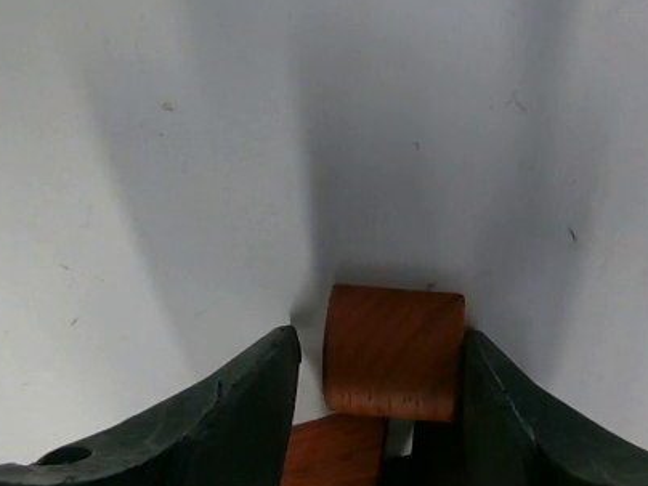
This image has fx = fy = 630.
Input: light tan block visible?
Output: Nope
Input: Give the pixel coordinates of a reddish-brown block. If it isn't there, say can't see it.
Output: (392,350)
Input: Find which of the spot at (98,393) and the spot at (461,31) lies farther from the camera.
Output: The spot at (98,393)
